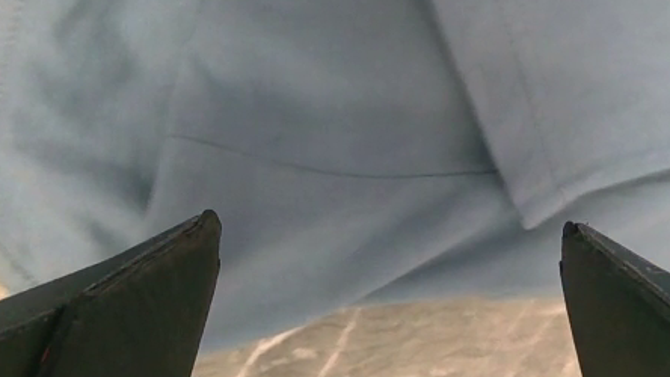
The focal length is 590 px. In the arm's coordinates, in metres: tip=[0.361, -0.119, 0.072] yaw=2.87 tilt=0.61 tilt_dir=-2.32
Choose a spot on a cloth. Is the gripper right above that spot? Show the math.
Cloth: pixel (409, 36)
Spot straight below the gripper: (344, 156)
Offset right in the picture ≈ 0.022 m
Offset up in the picture ≈ 0.040 m
Picture right, in the arm's axes = (cos(yaw), sin(yaw)) = (cos(2.87), sin(2.87)) = (-0.963, 0.268)
Picture up, in the arm's axes = (-sin(yaw), cos(yaw)) = (-0.268, -0.963)
Move = offset right × picture right + offset up × picture up = 0.022 × (-0.963, 0.268) + 0.040 × (-0.268, -0.963) = (-0.032, -0.033) m
New position = tip + move = (0.361, -0.119) + (-0.032, -0.033) = (0.329, -0.152) m
Length of the move = √((-0.032)² + (-0.033)²) = 0.046 m
Lined up (within 0.02 m)? 0.046 ≥ 0.02, so no
